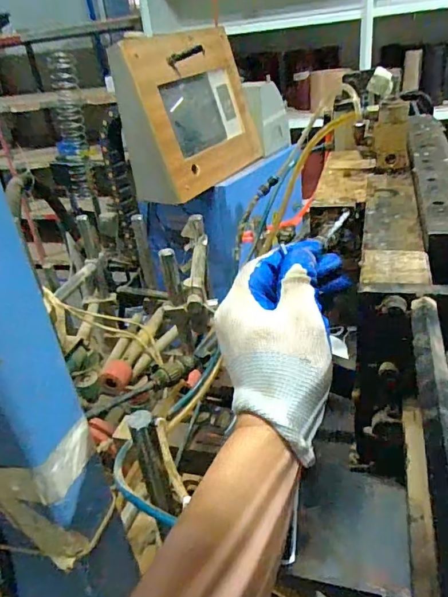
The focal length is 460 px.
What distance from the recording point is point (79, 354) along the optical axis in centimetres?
87.9

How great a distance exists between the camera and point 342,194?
47.2 cm

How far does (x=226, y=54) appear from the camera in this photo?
1225 mm

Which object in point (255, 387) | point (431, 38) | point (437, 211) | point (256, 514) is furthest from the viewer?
point (431, 38)

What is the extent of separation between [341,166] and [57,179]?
1.311m

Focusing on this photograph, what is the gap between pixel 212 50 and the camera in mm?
1180

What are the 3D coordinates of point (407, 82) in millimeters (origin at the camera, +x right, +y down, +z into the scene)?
(898, -1055, 2249)

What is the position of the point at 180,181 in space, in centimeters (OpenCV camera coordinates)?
(-10.4, -28.1, 110.5)

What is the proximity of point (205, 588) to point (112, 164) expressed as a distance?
4.687 feet

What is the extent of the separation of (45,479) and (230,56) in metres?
1.208

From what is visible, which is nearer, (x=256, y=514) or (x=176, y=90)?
(x=256, y=514)

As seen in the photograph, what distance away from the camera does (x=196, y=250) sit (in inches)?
34.51

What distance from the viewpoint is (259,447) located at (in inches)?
10.80

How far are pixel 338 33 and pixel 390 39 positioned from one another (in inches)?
9.39

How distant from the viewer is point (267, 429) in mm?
279

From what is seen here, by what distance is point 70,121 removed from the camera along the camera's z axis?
4.844ft

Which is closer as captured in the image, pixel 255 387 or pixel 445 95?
pixel 255 387

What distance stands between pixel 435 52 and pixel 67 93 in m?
1.718

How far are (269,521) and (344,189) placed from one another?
345 mm

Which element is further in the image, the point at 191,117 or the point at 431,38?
the point at 431,38

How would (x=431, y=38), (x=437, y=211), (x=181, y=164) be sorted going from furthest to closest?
(x=431, y=38)
(x=181, y=164)
(x=437, y=211)

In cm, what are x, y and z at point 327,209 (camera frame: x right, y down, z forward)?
(10.3, -8.8, 45.5)

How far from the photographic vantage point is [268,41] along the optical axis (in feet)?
7.405
